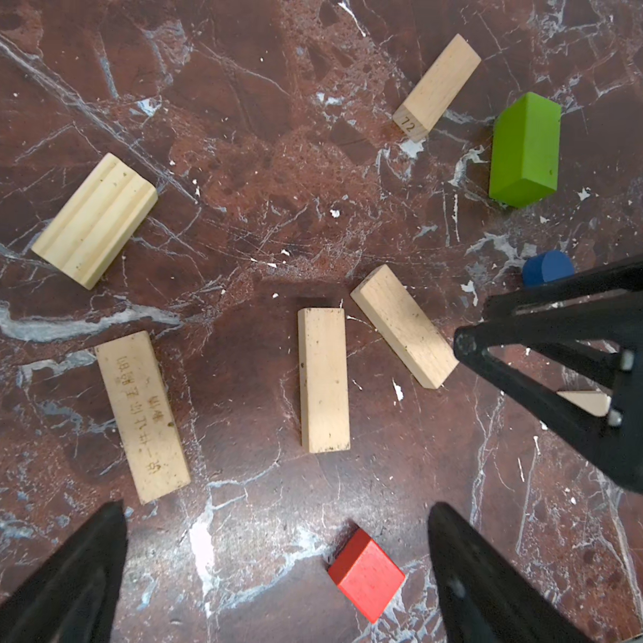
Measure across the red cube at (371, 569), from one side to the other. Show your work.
Real span: about 3.0 cm
Edges: (344, 594), (387, 555)
Apparent span = sqrt((387 - 344)^2 + (594 - 555)^2) = 58 px
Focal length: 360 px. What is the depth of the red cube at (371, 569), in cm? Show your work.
Depth = focal length * real span / apparent span = 360 * 3.0 / 58 = 18.6 cm
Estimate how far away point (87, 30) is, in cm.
20.3
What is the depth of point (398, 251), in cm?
24.1
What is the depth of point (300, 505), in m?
0.207
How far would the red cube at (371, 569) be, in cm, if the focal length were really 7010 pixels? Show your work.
Depth = focal length * real span / apparent span = 7010 * 3.0 / 58 = 362.6 cm
